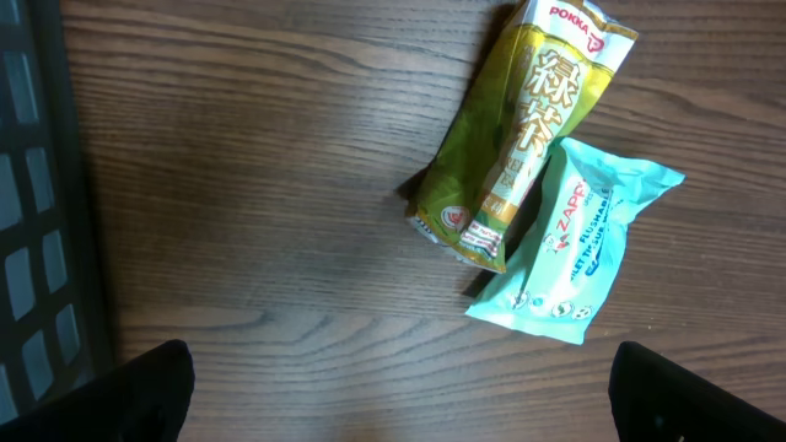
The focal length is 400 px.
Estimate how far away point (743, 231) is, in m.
0.268
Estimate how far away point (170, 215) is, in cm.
22.6
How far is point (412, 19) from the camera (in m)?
0.209
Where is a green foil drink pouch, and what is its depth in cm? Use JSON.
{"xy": [560, 49], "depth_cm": 17.2}
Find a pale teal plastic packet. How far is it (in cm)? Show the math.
Position in the image: (542, 300)
Edge pixels: (529, 332), (621, 157)
Apparent size = √((621 − 529)² + (332 − 157)²) = 198 px
Actual size ≈ 11.6 cm
Depth = focal length × actual size / apparent size = 400 × 11.6 / 198 = 23.4 cm
